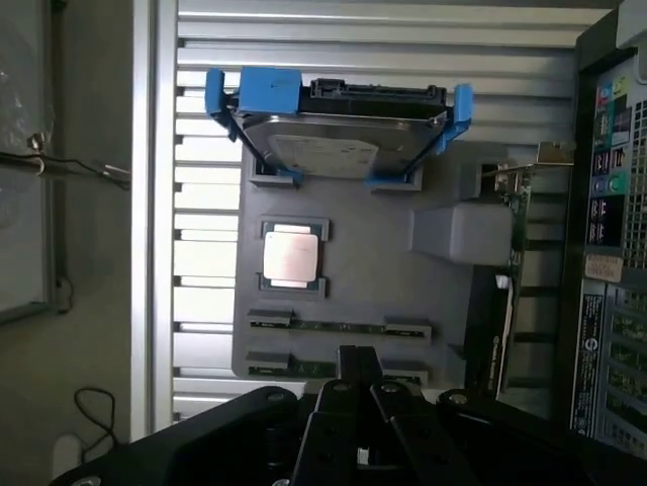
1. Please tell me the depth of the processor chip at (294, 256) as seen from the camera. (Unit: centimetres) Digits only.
31.8
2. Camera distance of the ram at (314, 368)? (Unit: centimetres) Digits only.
33.3
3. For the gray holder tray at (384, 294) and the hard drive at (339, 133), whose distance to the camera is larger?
gray holder tray
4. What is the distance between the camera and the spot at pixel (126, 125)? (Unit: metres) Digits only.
1.154
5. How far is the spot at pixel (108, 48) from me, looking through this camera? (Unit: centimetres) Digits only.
114.9
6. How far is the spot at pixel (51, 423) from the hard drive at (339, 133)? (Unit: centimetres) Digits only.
148.6
